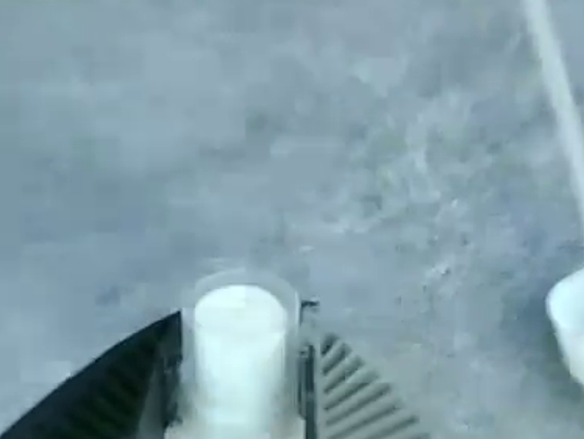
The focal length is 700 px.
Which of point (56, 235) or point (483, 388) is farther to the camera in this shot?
point (483, 388)

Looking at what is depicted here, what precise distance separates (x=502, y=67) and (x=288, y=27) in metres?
0.039

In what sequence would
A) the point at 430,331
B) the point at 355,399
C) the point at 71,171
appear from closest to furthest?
the point at 355,399
the point at 71,171
the point at 430,331

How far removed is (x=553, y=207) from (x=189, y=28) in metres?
0.079

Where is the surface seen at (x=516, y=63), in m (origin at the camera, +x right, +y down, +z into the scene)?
(0.040, -0.028, 0.132)

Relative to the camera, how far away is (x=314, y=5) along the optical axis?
0.407 ft

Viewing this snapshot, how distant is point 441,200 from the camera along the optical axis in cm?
14.4

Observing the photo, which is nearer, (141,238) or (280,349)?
(280,349)

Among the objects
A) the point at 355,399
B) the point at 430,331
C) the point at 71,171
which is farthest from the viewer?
the point at 430,331

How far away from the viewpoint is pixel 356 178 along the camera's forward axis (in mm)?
140

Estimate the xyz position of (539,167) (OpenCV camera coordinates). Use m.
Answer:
(0.047, -0.010, 0.142)

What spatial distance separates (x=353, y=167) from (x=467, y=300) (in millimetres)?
40

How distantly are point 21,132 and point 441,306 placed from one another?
94 mm

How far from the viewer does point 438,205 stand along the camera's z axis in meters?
0.144

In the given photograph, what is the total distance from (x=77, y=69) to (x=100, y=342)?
0.062 m

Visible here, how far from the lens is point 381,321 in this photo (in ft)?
0.510

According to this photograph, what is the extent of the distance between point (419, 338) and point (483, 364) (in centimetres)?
1.6

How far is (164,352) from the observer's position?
12.2 cm

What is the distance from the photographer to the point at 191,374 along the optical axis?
12.5cm

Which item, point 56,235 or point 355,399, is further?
point 56,235

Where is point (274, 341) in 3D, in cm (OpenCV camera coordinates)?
(-0.3, 2.1, 11.9)

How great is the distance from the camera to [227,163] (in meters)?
0.137

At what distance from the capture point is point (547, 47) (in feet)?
0.430
